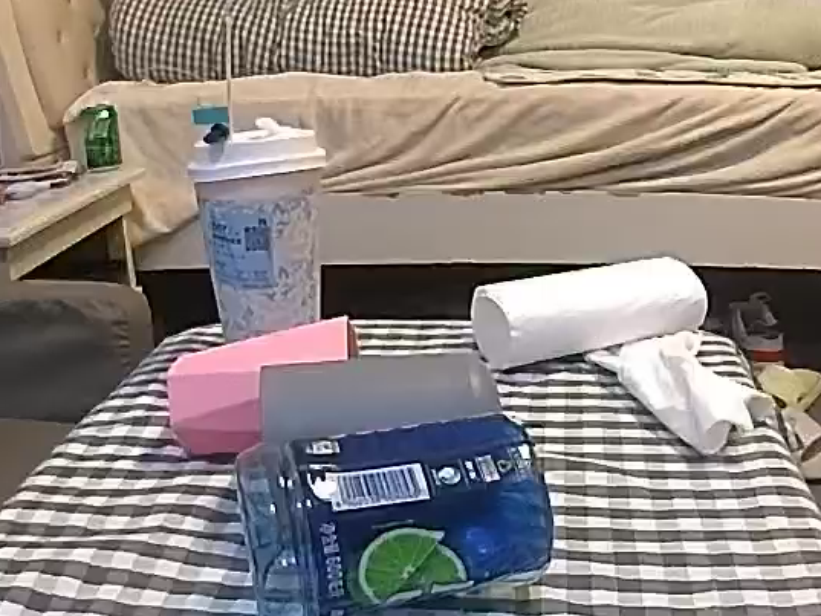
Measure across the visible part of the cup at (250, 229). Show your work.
Actual size ≈ 6.8 cm
Opposite edges: (206, 239), (315, 216)
Apparent size = sqrt((315 - 206)^2 + (239 - 216)^2) = 111 px
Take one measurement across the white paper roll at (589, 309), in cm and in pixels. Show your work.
Actual size ≈ 14.7 cm
Opposite edges: (475, 330), (703, 290)
Apparent size = sqrt((703 - 475)^2 + (330 - 290)^2) = 231 px
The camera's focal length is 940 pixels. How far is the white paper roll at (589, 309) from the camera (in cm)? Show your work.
Distance = focal length * actual size / apparent size = 940 * 14.7 / 231 = 59.8 cm
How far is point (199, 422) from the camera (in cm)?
44.3
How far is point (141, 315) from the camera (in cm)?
101.8
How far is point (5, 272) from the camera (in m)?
1.19
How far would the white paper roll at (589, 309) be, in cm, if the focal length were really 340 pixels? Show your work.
Distance = focal length * actual size / apparent size = 340 * 14.7 / 231 = 21.6 cm
